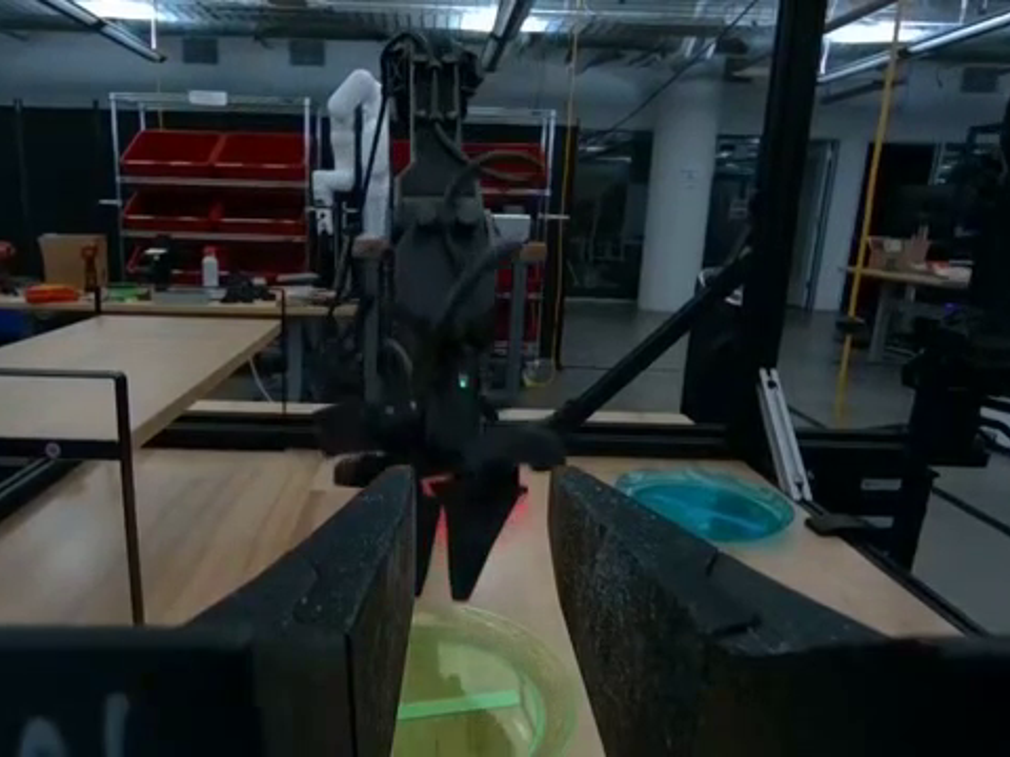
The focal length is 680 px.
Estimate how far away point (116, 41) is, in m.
4.227
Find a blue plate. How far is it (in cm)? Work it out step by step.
Location: (724, 507)
Endpoints: (618, 478), (784, 527)
Span in the image = sqrt((784 - 618)**2 + (527 - 478)**2) = 173 px
Physical span ~ 15.1 cm
Distance from the camera = focal length * physical span / span in the image = 680 * 15.1 / 173 = 59.4 cm
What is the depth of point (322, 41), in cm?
444.8
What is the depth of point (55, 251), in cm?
327.0
